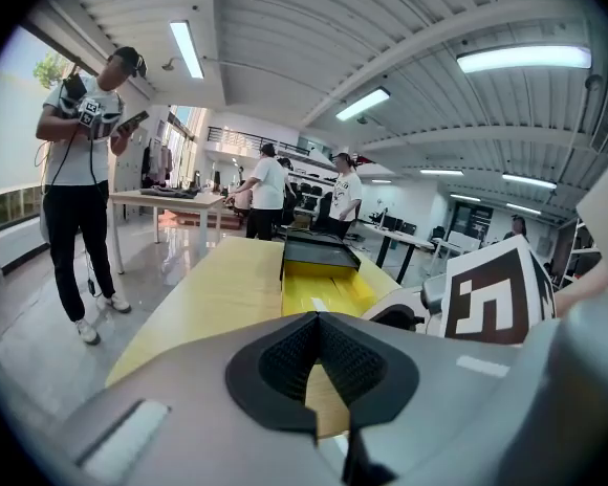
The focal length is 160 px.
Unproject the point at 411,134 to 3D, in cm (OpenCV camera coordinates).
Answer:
(581.8, -603.3, 654.5)

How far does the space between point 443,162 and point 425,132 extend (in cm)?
422.2

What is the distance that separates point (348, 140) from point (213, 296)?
486.02 inches

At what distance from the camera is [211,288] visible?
2.968 feet

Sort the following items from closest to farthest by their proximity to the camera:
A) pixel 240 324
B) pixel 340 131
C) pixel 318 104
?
pixel 240 324 < pixel 318 104 < pixel 340 131

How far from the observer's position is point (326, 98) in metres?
5.497

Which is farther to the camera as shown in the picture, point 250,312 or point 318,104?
point 318,104

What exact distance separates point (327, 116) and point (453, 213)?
1541.0 cm

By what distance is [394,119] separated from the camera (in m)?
5.859

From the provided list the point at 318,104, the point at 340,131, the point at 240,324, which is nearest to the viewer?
the point at 240,324

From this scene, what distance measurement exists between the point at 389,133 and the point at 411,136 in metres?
1.336

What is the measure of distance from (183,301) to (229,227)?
8.439 meters

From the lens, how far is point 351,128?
8066 mm

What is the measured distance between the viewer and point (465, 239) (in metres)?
5.941

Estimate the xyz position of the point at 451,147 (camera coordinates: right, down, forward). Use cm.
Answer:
(819.1, -544.9, 590.4)

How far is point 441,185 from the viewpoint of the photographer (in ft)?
37.855

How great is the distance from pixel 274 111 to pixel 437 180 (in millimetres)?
14787

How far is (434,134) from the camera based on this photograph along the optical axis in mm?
5408

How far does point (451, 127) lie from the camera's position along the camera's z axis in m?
4.436

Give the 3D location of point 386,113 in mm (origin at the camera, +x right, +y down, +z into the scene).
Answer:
(3742, -6119, 5577)

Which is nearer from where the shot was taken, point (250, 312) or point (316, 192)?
point (250, 312)

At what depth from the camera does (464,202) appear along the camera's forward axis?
11.013 metres
